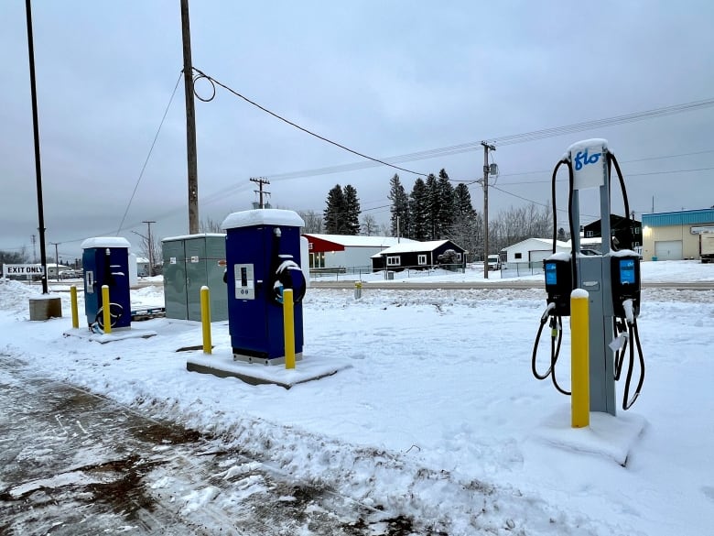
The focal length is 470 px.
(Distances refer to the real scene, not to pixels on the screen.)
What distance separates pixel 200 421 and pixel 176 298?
26.4 feet

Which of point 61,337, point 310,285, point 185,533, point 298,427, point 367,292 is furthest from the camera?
point 310,285

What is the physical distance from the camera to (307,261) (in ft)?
23.1

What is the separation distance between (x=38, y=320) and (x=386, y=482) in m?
15.3

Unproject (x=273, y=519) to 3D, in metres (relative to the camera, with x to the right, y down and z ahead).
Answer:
(-0.55, 1.65, 3.10)

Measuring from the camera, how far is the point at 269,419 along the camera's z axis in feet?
15.4

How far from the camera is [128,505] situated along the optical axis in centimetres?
334

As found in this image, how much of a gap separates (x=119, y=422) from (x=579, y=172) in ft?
17.3

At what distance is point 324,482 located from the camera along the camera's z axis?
140 inches

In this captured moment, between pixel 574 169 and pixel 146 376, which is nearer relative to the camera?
pixel 574 169

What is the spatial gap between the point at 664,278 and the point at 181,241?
25270 mm

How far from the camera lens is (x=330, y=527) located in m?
2.99

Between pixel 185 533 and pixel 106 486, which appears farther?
pixel 106 486

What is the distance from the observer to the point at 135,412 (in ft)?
17.9

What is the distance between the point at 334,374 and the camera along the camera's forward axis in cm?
624

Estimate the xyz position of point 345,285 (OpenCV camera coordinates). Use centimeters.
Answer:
(-79, 120, 3266)

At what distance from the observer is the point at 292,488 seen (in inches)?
137

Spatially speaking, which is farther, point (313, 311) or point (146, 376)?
point (313, 311)

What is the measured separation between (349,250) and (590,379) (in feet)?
176

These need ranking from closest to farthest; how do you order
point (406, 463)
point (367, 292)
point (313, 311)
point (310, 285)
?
point (406, 463)
point (313, 311)
point (367, 292)
point (310, 285)

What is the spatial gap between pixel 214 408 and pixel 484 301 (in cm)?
1089

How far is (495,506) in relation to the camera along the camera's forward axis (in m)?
3.02

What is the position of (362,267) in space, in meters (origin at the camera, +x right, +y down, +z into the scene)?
(0.61, -0.11, 57.03)
